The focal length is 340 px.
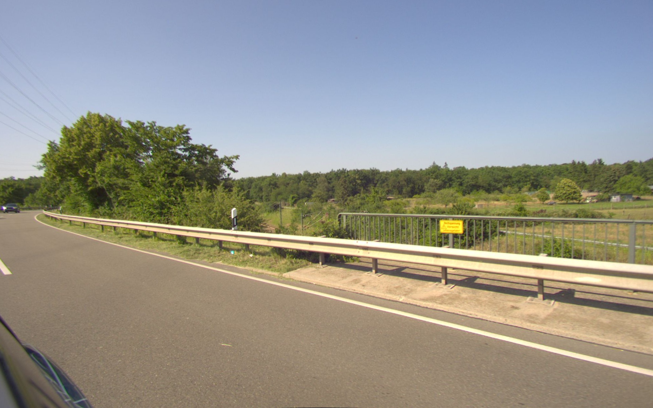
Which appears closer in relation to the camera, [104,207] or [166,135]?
[166,135]

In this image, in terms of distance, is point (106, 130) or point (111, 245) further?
point (106, 130)

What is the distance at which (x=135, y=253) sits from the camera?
10180 mm

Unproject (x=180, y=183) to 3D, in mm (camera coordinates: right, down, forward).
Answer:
(-9066, -1204, 21879)

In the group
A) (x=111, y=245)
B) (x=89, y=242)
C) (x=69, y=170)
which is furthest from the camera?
(x=69, y=170)

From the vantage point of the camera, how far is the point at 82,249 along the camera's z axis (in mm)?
11054

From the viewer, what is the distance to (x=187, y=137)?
24.5 m

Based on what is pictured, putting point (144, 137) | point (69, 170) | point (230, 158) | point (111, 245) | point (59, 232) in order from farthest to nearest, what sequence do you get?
1. point (69, 170)
2. point (230, 158)
3. point (144, 137)
4. point (59, 232)
5. point (111, 245)

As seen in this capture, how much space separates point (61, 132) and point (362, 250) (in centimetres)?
5175

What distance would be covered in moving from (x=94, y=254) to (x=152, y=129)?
16.6 metres

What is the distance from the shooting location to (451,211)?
5379cm

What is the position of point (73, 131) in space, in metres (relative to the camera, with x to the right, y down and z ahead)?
(-21.32, -5.97, 29.19)

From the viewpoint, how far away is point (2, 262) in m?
8.63

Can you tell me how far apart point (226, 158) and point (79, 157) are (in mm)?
14067

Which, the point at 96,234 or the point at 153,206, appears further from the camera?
the point at 153,206

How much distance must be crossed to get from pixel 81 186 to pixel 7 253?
25341 mm

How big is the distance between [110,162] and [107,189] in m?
4.61

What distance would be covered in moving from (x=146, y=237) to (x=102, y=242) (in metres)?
1.56

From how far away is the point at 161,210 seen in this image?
1895 cm

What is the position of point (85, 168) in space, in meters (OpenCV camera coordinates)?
(-20.13, -2.83, 28.91)

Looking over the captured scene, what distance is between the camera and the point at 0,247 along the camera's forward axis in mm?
11521

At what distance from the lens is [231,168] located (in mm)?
25781

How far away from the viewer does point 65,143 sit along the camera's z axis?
97.9ft
